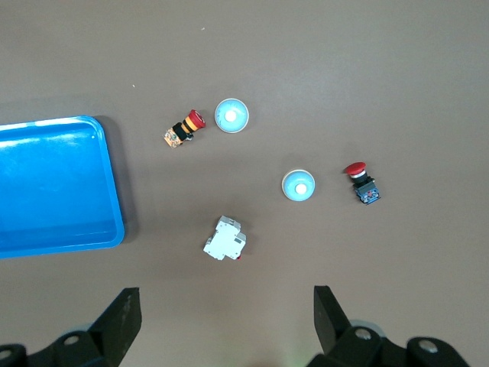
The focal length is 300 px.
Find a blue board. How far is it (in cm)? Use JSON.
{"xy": [59, 202], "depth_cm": 60.6}
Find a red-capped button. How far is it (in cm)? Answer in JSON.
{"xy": [355, 168], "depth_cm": 56.0}
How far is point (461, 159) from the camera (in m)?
0.574
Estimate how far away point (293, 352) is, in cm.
67.9
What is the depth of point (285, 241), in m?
0.621
